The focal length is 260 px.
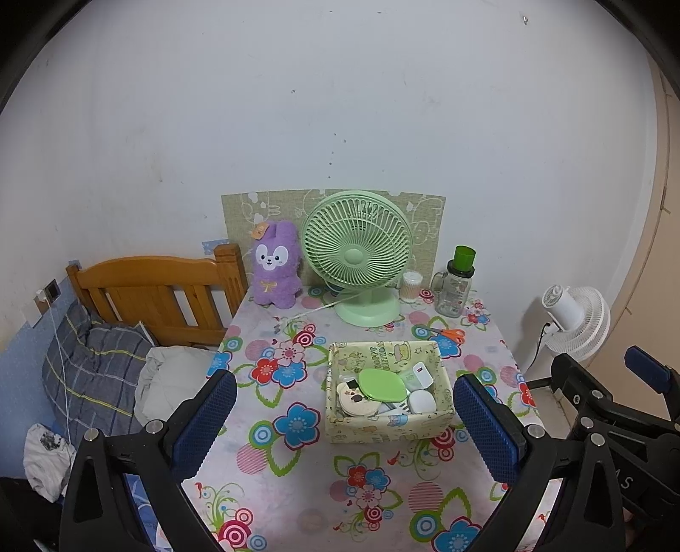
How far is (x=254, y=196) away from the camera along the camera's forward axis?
621 millimetres

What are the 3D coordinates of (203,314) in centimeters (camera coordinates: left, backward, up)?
(48.4, -81.5, -6.2)

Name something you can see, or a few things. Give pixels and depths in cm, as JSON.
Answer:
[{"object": "box", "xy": [385, 425], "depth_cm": 33.7}]

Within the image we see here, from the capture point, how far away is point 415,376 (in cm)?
43.0

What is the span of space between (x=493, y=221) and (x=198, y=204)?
84.4 centimetres

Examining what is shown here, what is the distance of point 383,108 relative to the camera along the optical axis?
0.487 meters

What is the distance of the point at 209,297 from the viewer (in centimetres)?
78.1

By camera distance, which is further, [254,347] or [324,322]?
[324,322]

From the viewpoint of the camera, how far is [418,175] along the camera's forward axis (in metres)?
0.585

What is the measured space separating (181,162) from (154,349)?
556 millimetres

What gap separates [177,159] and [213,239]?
0.268 metres

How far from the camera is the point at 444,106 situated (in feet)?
1.544

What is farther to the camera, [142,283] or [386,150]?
[142,283]

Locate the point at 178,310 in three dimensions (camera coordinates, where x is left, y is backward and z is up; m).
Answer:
(0.607, -0.824, -0.049)

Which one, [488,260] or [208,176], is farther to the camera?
[488,260]

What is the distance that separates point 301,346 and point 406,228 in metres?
0.341

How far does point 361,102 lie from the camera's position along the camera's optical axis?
1.572ft

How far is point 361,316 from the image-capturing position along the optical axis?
640 millimetres
